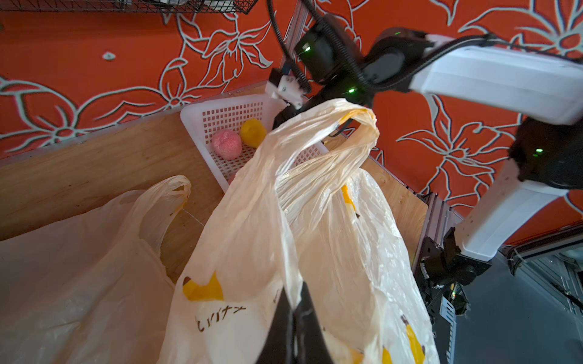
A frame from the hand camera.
**Say the depth of the point at (485,89). (Unit: inches)**
9.5 in

**Where along the depth axis is the point at (395,82), counting from the camera (inches)?**
10.3 in

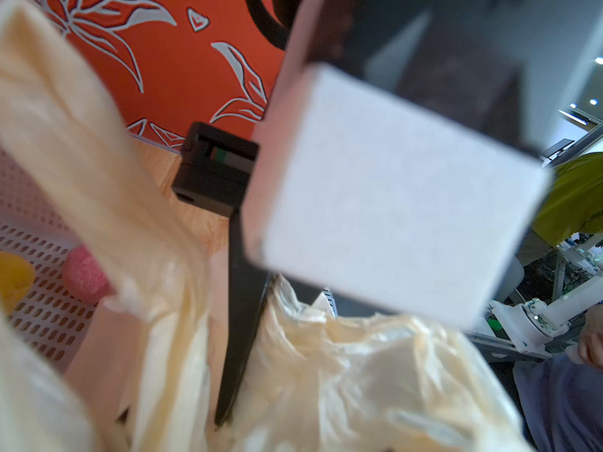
**Say the depth of the point at (413,390). (Unit: inches)**
3.2 in

**Where along the depth axis is the point at (110,31), counting from the camera (inches)?**
19.0 in

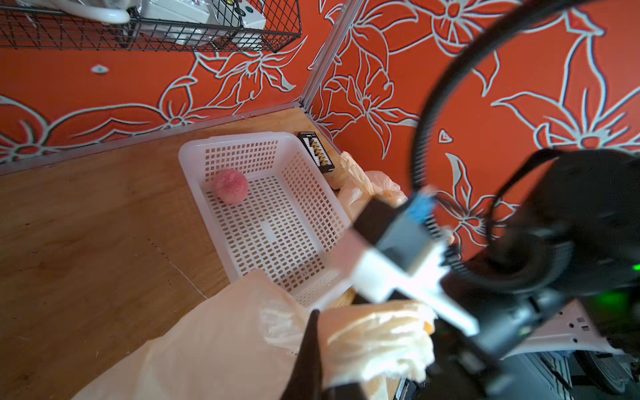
**Say the depth of the point at (158,171). (Unit: inches)**
17.8 in

**Where along the depth axis is the point at (439,124), counting from the camera (inches)?**
25.3 in

